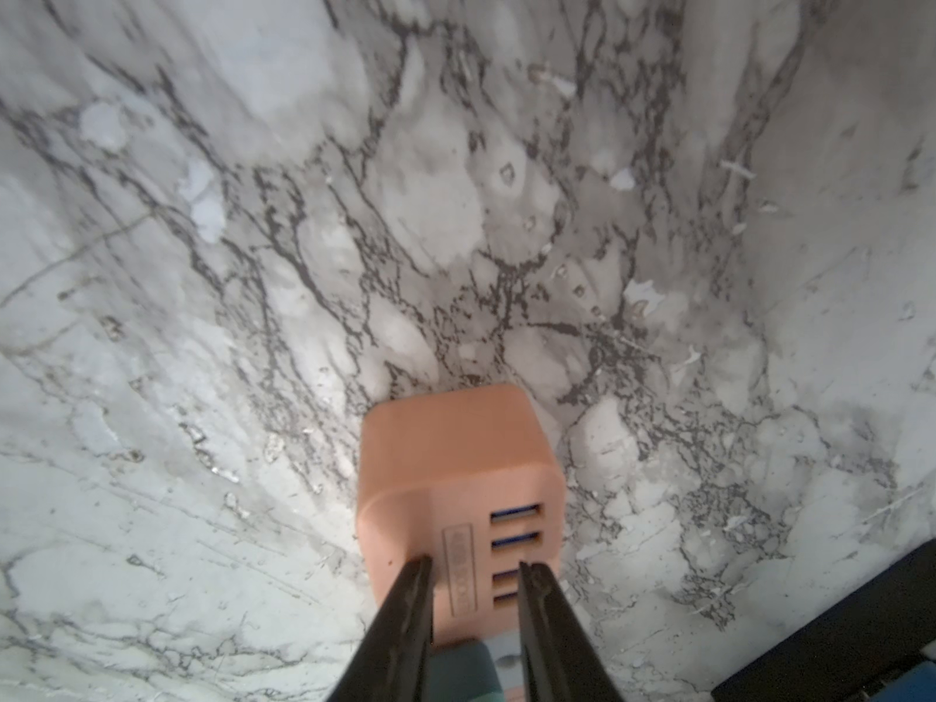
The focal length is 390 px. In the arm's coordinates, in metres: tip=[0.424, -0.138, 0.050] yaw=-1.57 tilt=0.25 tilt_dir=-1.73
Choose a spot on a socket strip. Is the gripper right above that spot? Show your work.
Socket strip: at (453, 449)
Going straight down, the gripper lands at: (469, 566)
Error right in the image: about -0.002 m
Error up in the image: about 0.028 m
Image right, in the arm's axes = (cos(yaw), sin(yaw)) = (cos(-1.57), sin(-1.57)) = (0.001, -1.000)
Image up, in the arm's axes = (-sin(yaw), cos(yaw)) = (1.000, 0.001)
Move = error right * image right + error up * image up = -0.002 * (0.001, -1.000) + 0.028 * (1.000, 0.001) = (0.028, 0.002) m
Target = tip + move = (0.424, -0.138) + (0.028, 0.002) = (0.452, -0.136) m
Distance to move = sqrt(0.028^2 + 0.002^2) = 0.028 m
Lined up (within 0.02 m)? 0.028 >= 0.02, so no
